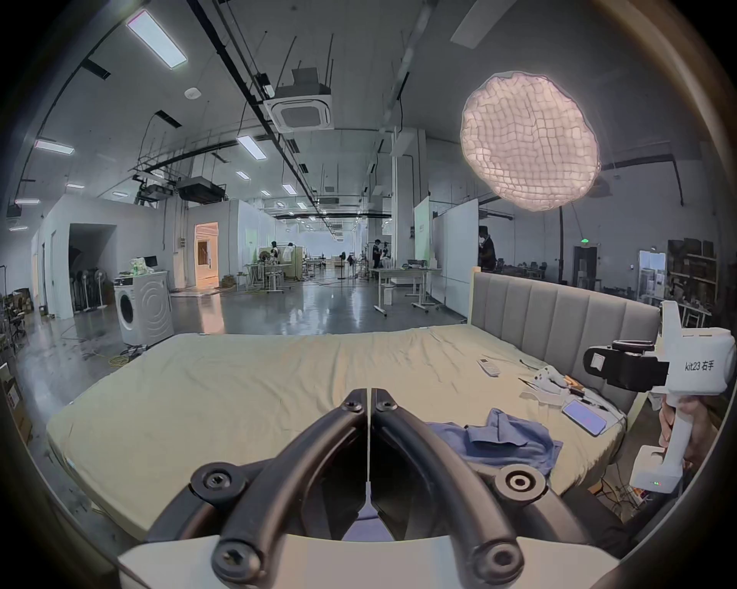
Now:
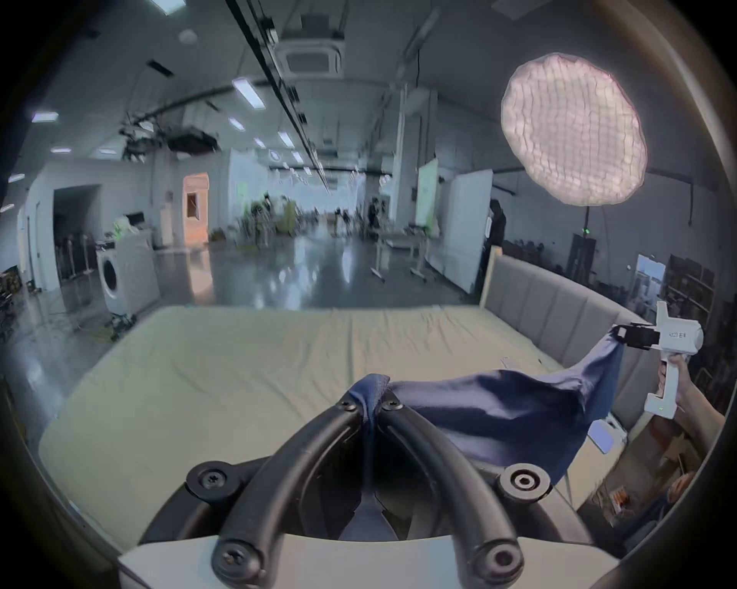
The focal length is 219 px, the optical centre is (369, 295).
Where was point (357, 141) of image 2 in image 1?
[356, 187]
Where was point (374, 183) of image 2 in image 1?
[377, 226]
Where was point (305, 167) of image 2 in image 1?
[310, 214]
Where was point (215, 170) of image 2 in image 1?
[224, 219]
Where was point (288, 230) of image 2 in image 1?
[295, 275]
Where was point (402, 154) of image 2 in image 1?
[398, 194]
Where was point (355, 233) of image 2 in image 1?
[361, 275]
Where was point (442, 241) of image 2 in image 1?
[441, 273]
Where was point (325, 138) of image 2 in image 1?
[327, 186]
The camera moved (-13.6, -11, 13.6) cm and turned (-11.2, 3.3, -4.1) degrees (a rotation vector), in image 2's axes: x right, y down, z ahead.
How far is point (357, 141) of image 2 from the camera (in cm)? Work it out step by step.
In image 1: (356, 187)
Lens distortion: too large to triangulate
Depth: about 640.6 cm
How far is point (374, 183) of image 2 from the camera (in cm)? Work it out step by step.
In image 1: (377, 226)
Lens distortion: too large to triangulate
Depth: about 677.3 cm
